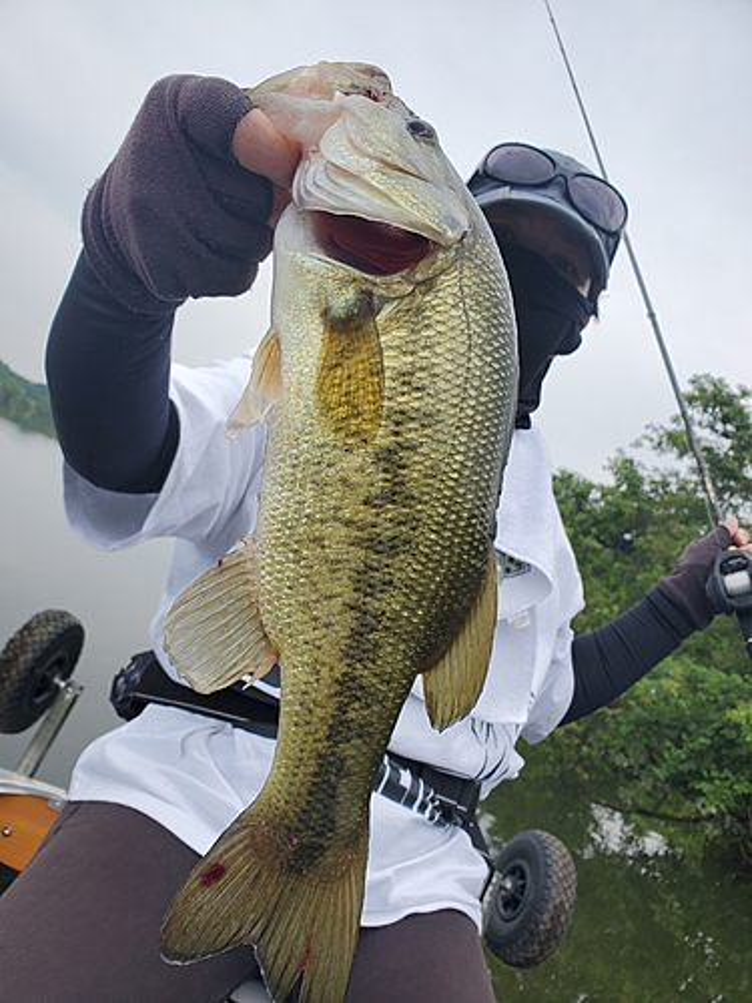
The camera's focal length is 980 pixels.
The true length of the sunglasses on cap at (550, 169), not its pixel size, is 14.2cm.
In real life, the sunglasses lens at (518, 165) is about 6.5cm long.
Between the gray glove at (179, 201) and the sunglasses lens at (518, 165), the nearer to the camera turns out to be the gray glove.
